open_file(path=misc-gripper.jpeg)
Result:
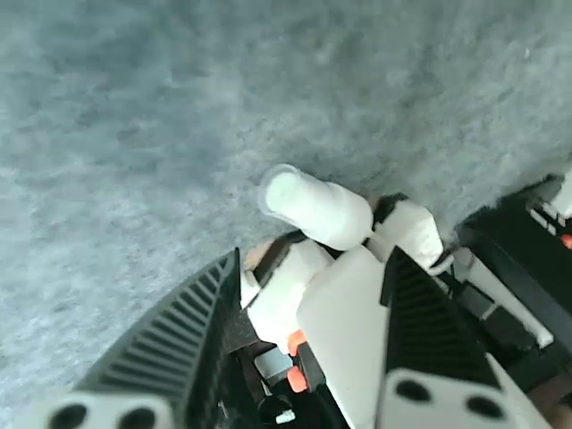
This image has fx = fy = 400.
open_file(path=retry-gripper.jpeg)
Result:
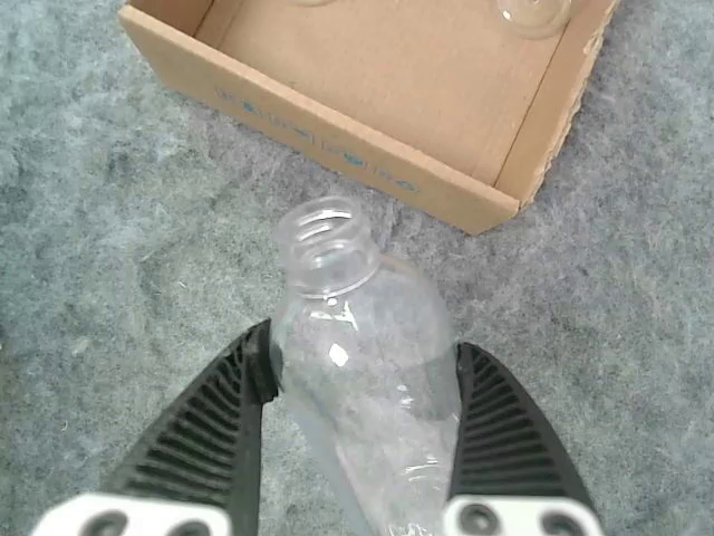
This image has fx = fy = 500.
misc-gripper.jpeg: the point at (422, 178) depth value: 181 millimeters
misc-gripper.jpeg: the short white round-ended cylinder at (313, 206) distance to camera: 145 millimeters
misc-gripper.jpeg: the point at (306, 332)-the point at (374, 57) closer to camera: the point at (374, 57)
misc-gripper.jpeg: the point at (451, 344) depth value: 88 millimeters
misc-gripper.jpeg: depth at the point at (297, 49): 107 millimeters
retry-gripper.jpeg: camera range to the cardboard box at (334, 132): 184 millimeters
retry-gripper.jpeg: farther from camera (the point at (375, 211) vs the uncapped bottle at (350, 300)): the point at (375, 211)
